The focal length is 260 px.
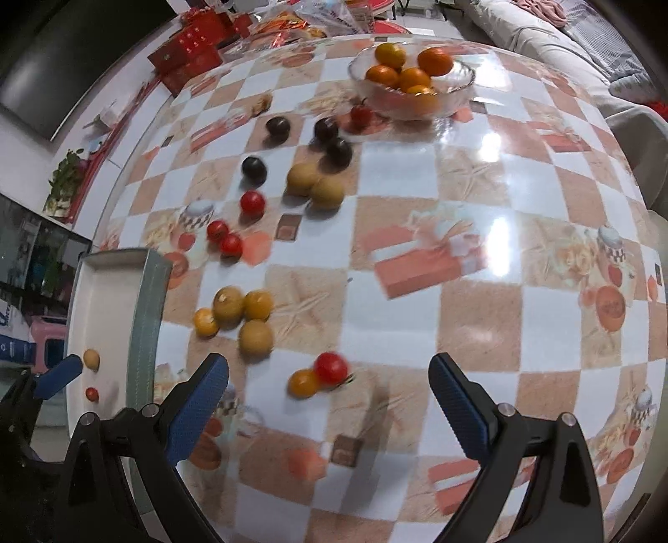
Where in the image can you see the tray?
(105,301)

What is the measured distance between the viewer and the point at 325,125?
0.202 metres

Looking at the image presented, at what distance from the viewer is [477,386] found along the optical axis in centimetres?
7.9

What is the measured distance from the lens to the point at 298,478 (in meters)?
0.153

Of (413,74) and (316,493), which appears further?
(413,74)

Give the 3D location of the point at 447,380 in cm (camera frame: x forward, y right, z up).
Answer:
(9.0, 4.8, -3.8)

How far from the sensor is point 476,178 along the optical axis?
0.584 ft

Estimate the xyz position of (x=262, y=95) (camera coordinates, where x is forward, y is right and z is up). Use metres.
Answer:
(0.276, -0.091, 0.262)

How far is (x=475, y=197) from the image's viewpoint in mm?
175

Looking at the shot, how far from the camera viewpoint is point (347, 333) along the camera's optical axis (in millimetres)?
174

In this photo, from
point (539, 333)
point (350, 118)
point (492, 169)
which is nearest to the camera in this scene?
point (539, 333)

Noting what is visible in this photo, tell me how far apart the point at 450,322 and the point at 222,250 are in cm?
18.3

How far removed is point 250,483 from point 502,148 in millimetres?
376

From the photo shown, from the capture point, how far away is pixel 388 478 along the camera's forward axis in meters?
0.140

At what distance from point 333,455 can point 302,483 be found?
3.7 cm

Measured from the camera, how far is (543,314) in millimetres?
140

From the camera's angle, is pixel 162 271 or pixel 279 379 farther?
pixel 162 271

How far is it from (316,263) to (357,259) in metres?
0.031
